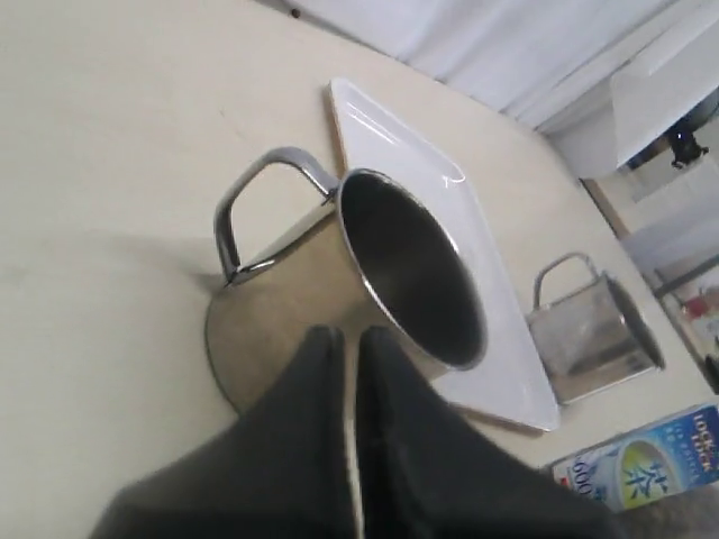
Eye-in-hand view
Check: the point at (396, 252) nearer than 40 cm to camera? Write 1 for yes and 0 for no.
1
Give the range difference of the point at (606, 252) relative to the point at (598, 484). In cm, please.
Approximately 61.1 cm
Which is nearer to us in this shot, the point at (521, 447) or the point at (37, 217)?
The point at (37, 217)
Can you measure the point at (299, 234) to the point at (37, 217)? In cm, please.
Approximately 8.9 cm
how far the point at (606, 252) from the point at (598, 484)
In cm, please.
Approximately 68.3 cm
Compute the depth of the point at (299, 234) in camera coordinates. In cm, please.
Approximately 19.3 cm
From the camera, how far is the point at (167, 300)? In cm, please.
Approximately 21.3 cm
